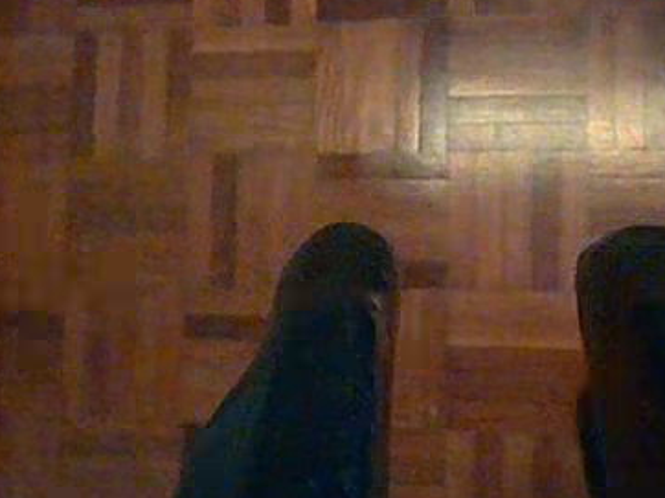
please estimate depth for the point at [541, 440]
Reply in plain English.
The depth of the point at [541, 440] is 24.3 inches.

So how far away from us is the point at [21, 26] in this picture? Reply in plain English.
The point at [21, 26] lies at roughly 29.0 inches from the camera.

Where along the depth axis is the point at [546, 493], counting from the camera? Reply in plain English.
The camera is separated from the point at [546, 493] by 24.3 inches.

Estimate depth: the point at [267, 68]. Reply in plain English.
The range from the camera to the point at [267, 68] is 26.8 inches.

